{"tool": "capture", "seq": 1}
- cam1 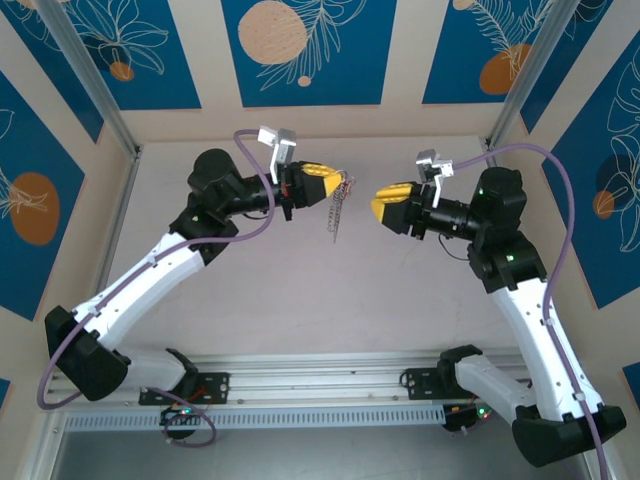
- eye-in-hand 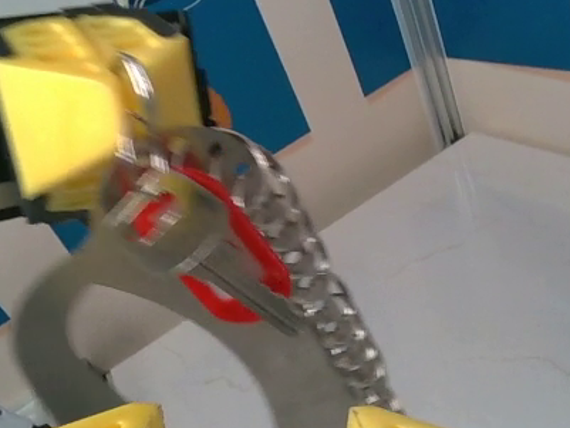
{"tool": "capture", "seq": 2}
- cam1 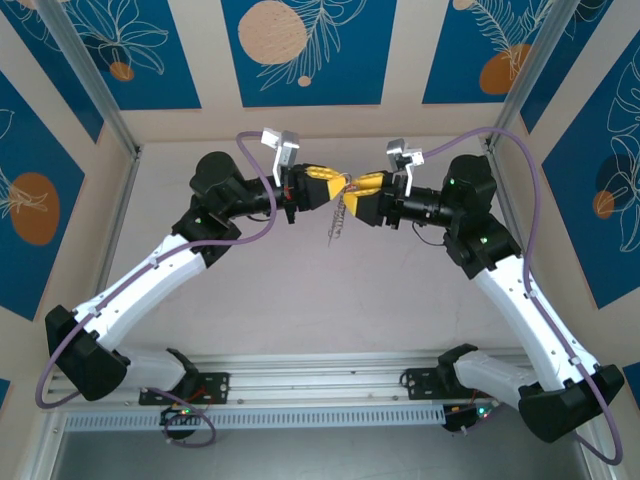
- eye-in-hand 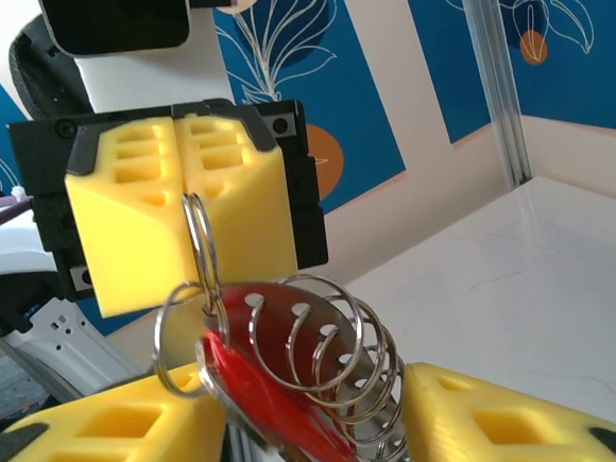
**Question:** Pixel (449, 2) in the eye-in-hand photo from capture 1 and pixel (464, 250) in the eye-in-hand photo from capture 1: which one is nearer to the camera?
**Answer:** Pixel (464, 250) in the eye-in-hand photo from capture 1

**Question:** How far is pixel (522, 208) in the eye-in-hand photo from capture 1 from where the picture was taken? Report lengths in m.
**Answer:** Around 0.752 metres

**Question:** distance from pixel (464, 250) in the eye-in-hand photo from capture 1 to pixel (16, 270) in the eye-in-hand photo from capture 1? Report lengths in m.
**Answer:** Around 0.606 metres

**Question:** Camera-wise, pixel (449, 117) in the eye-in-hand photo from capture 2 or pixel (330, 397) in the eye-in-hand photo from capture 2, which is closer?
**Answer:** Pixel (330, 397) in the eye-in-hand photo from capture 2

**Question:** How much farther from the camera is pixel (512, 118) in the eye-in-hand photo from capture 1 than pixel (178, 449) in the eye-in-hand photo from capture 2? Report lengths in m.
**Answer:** 0.812 metres

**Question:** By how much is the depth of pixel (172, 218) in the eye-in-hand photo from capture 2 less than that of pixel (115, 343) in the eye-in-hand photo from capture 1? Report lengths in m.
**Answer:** 0.785 metres

